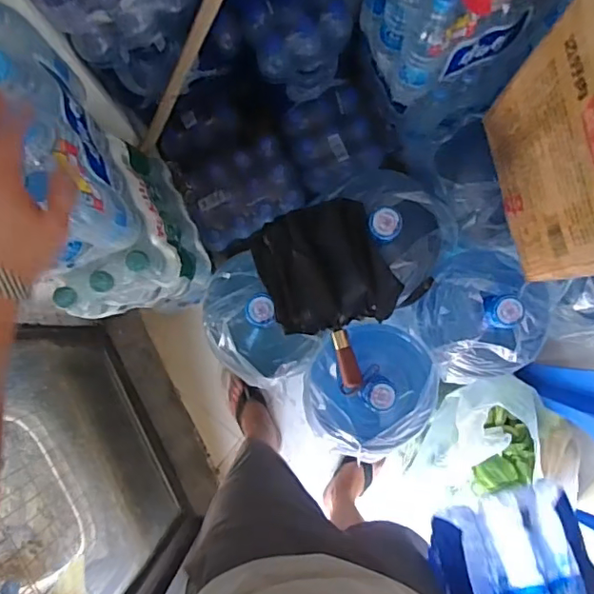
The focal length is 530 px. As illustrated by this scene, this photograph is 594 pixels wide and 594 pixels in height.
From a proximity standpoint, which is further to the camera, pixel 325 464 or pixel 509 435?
pixel 325 464

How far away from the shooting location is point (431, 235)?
3.381 feet

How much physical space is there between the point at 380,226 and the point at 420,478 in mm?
630

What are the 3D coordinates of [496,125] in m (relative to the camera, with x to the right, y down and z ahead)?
(0.312, -0.262, 0.883)

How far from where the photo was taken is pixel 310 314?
0.925m

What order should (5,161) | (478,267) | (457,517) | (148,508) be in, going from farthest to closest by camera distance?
(148,508)
(478,267)
(457,517)
(5,161)

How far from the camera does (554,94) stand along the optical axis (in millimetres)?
706

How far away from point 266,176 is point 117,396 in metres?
0.628

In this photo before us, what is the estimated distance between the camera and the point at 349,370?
3.222 feet

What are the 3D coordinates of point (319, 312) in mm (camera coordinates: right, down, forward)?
(38, 32, 928)

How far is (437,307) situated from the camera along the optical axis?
1.026 m

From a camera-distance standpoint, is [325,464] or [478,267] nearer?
[478,267]

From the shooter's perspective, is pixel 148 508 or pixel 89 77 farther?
pixel 148 508

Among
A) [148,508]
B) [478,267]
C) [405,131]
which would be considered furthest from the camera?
[148,508]

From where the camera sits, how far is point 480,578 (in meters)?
0.629

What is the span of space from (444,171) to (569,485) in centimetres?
68.9

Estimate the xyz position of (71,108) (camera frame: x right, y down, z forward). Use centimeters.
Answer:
(-26.1, -21.4, 64.9)

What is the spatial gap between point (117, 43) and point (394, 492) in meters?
1.057

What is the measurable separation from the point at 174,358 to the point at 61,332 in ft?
1.091

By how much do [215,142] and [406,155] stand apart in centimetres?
43.0

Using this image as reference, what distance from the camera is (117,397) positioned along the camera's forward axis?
127.6 cm

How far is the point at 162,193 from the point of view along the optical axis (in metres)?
0.973

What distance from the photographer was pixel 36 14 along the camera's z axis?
2.236 ft
